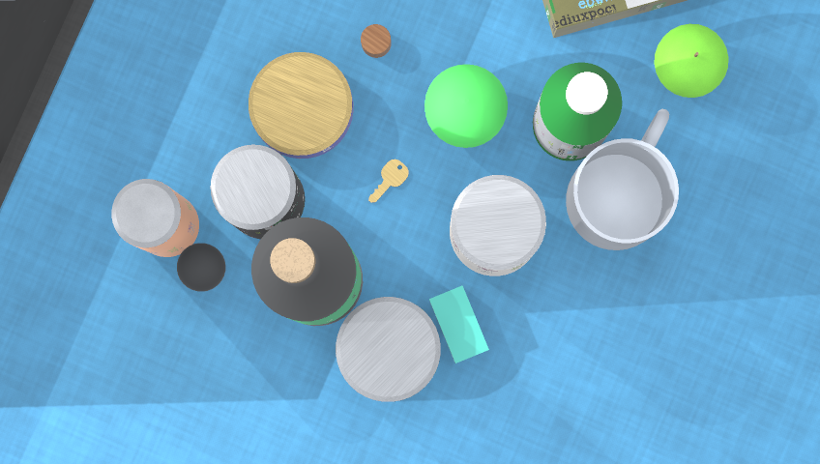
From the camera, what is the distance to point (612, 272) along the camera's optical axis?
1694 millimetres

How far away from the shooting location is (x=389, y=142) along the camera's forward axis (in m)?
1.70

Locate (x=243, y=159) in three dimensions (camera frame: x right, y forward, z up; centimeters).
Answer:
(-12.8, 158.1, 5.5)

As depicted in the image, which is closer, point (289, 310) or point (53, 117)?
point (289, 310)

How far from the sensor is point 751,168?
169.9cm

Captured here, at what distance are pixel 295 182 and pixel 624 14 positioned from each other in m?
0.32

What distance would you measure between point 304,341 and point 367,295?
0.07 meters

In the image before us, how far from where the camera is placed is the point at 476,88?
5.380ft

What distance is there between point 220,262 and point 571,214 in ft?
0.94

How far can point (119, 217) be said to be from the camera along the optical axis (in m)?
1.57

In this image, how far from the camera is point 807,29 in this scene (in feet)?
5.60

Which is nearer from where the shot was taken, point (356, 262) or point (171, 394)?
point (356, 262)

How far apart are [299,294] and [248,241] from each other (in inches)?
9.42

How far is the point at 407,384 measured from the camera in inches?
65.14

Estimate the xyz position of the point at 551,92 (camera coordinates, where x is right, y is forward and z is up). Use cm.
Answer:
(10.7, 155.5, 10.6)

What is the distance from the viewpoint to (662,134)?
1.70m
